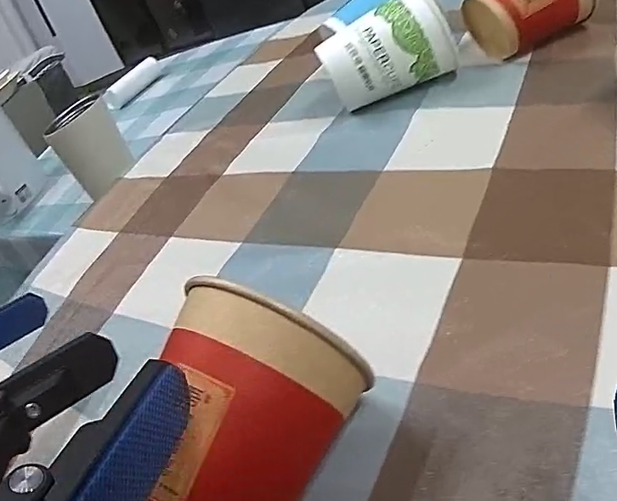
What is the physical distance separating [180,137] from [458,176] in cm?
29.6

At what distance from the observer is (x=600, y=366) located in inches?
6.51

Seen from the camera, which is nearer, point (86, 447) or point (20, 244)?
point (86, 447)

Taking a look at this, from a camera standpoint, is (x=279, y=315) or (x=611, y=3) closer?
(x=279, y=315)

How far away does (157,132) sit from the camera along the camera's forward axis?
0.810m

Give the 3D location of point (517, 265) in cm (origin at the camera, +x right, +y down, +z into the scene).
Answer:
(9.2, 0.7, 21.7)

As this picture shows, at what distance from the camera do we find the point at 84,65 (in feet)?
12.150

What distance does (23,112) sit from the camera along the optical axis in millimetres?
1169

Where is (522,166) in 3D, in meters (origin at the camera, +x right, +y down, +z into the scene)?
(0.115, -0.045, 0.262)

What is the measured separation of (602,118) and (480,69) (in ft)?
0.395

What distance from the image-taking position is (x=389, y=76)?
347 millimetres

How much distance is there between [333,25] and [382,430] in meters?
0.299

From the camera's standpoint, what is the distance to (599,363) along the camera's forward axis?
0.546ft

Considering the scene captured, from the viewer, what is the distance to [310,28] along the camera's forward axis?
0.583 meters

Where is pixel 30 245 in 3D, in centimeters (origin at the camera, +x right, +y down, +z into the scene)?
(-46.4, -0.3, 77.6)

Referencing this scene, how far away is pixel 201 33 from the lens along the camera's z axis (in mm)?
3064

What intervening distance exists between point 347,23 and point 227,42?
82.6 centimetres

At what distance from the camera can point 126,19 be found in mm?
3410

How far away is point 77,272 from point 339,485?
28.2cm

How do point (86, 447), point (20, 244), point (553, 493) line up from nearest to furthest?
point (86, 447) < point (553, 493) < point (20, 244)

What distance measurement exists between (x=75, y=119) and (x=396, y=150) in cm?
48.9

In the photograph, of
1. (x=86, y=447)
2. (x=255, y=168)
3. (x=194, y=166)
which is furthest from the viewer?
(x=194, y=166)

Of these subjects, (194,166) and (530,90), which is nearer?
(530,90)
